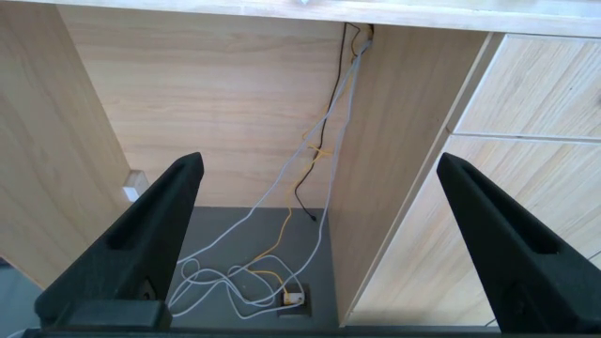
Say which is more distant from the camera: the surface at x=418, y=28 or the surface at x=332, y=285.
The surface at x=332, y=285.

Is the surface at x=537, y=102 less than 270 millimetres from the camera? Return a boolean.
False

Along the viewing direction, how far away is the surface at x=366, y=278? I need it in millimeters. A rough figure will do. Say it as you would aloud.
Seven hundred sixty millimetres.

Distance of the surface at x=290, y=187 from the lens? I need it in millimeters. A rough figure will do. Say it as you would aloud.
One thousand two hundred twenty millimetres.

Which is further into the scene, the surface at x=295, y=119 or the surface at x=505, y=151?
The surface at x=295, y=119.

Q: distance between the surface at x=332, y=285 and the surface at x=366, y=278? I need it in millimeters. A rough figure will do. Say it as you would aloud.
Three hundred eighty-four millimetres.

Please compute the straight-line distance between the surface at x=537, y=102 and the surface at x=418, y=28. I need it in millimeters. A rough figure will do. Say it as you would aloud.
Two hundred twenty-five millimetres.

